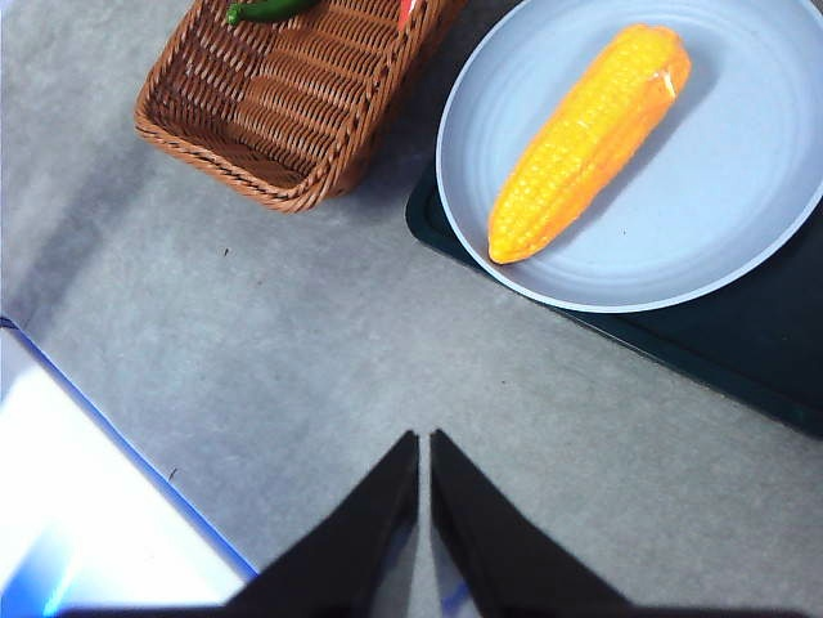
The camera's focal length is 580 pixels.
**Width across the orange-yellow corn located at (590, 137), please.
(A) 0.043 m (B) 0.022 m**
A

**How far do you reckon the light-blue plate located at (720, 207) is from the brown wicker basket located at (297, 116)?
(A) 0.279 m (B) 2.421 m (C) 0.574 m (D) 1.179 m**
A

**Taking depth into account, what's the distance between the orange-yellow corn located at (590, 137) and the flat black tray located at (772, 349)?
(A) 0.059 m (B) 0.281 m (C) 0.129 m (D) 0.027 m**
C

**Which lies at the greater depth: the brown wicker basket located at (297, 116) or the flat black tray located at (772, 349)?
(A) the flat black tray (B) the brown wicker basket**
B

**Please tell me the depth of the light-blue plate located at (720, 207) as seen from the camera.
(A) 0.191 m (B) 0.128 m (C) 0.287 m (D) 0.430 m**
C

